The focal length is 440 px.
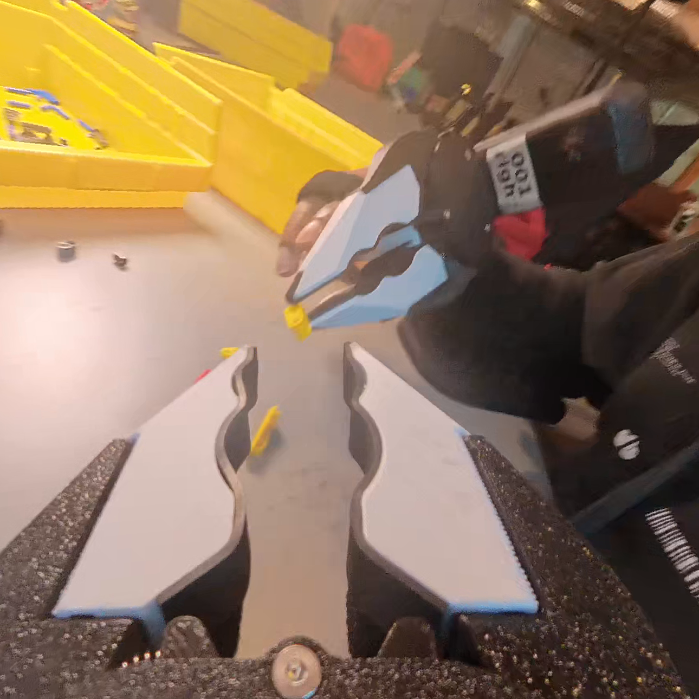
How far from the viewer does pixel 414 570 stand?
6.6 cm

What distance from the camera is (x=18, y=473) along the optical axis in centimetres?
17.2

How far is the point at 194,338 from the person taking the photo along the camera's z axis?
0.30m

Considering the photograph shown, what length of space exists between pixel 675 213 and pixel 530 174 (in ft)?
13.85

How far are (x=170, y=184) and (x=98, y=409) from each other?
258 millimetres

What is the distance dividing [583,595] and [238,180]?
522 millimetres

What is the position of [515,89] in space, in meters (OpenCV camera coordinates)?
(1.751, -2.749, 5.265)

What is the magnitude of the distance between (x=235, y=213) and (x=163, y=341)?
0.27 metres

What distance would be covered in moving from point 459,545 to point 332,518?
17.3 centimetres

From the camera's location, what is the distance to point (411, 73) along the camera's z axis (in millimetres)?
4121

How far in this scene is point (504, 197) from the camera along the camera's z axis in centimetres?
28.5

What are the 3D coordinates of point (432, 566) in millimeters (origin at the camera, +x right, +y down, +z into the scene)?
(13, 35, 67)

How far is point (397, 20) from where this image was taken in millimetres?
4896

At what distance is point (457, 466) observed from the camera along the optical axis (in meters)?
0.09

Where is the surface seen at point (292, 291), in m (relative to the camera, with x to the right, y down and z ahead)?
(-0.027, -0.025, 0.200)

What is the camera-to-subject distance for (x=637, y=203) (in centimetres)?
365.8

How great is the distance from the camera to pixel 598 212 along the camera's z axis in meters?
1.07
